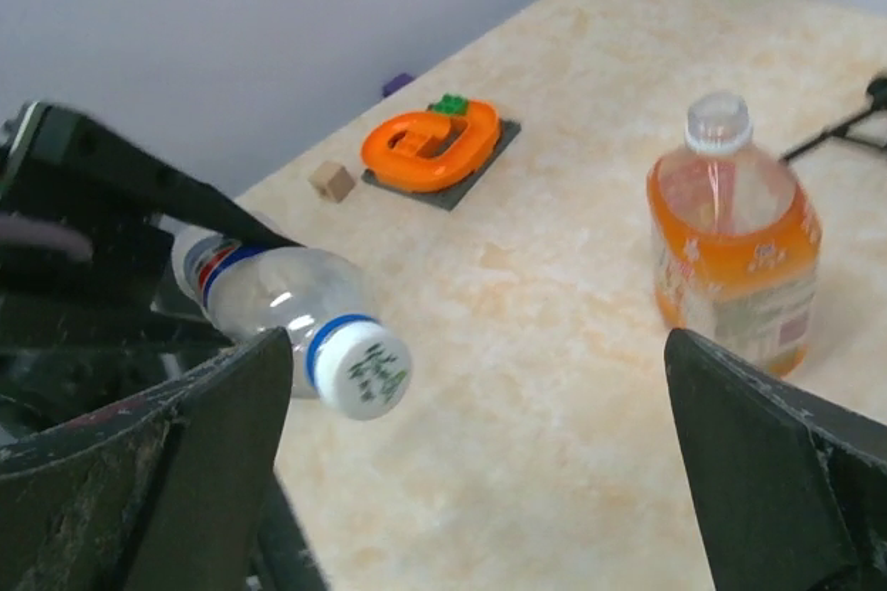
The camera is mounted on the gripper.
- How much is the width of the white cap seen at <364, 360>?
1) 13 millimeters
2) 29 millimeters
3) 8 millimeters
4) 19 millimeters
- 2
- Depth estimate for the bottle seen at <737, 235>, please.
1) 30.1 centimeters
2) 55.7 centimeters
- 1
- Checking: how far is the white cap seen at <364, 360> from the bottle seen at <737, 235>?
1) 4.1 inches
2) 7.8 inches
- 2
